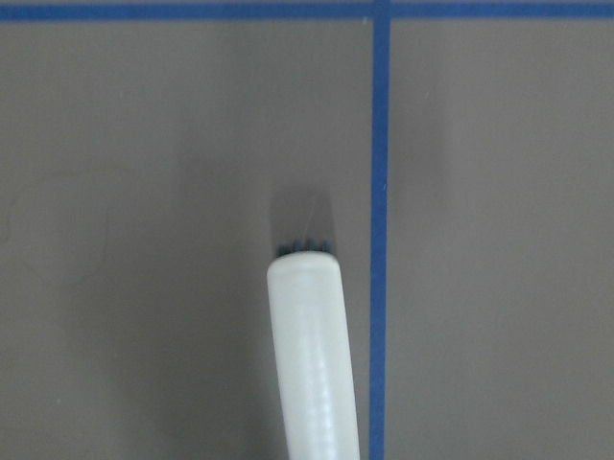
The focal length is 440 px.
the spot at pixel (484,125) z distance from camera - 26.8 cm.
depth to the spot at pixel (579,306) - 28.2 cm.
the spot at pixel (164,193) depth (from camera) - 26.9 cm.
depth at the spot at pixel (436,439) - 29.0 cm.
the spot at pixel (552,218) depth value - 27.5 cm.
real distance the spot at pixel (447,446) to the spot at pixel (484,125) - 20.7 cm.
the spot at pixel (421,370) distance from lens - 28.4 cm.
